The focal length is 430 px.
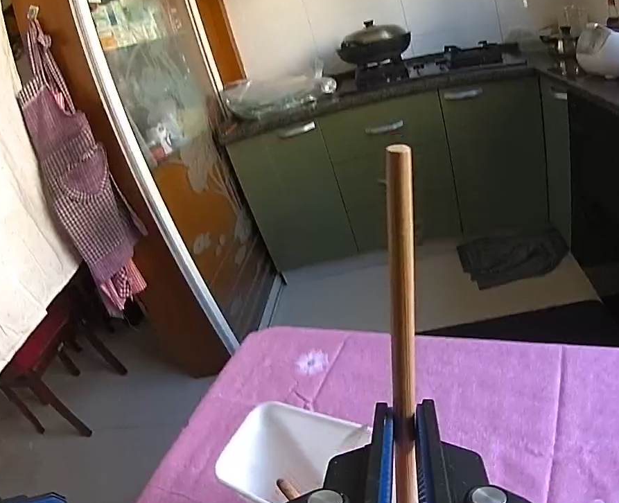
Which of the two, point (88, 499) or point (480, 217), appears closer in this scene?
point (88, 499)

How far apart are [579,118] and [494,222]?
715 mm

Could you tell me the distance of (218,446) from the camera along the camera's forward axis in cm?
44.8

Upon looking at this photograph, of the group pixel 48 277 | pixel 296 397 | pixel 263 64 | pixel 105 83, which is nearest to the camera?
pixel 296 397

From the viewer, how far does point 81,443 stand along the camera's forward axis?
1.636 m

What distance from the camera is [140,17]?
1.281 meters

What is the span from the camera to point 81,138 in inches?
44.81

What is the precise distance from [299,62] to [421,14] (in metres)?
0.637

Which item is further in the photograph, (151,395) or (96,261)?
(151,395)

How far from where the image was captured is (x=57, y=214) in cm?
118.6

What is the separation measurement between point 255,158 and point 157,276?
2.080 feet

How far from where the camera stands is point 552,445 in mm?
304

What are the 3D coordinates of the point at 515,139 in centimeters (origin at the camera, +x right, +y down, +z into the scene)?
(79.6, -47.5, 153.3)

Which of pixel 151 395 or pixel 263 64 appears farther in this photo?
pixel 263 64

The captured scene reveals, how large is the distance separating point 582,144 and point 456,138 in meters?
0.541

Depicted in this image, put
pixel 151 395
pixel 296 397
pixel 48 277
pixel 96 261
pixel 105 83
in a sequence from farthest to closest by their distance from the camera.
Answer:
pixel 151 395 → pixel 96 261 → pixel 48 277 → pixel 105 83 → pixel 296 397

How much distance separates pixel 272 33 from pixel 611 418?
2.138 meters

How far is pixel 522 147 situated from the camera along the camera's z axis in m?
1.544

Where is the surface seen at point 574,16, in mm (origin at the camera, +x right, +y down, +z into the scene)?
(1149, -1181, 1509)

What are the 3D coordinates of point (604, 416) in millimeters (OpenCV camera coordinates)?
(267, 147, 302)

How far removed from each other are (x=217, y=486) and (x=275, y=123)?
147.7 centimetres

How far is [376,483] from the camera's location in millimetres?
79

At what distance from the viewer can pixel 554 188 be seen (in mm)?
1520
